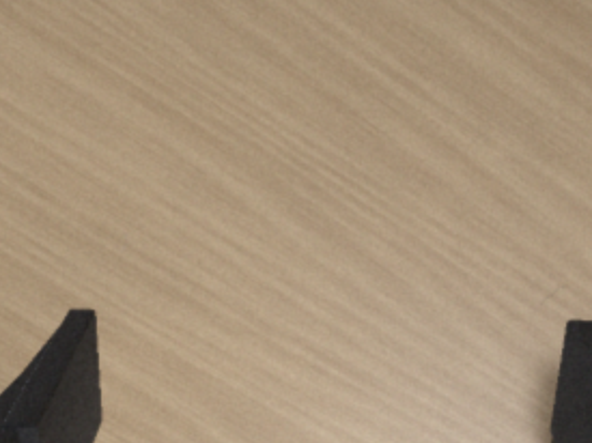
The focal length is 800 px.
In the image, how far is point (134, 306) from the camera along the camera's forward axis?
23.8 centimetres

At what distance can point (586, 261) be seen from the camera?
0.232 metres

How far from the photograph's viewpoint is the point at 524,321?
0.784ft

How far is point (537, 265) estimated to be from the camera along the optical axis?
23.2 cm

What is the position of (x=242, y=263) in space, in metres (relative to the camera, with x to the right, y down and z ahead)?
(-0.016, 0.012, 0.233)

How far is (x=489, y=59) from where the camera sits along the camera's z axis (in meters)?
0.211

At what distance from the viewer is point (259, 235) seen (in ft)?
0.753

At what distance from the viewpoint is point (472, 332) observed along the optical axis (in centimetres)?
24.0

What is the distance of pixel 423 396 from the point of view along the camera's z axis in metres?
0.249

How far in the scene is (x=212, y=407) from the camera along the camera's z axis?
0.822 feet
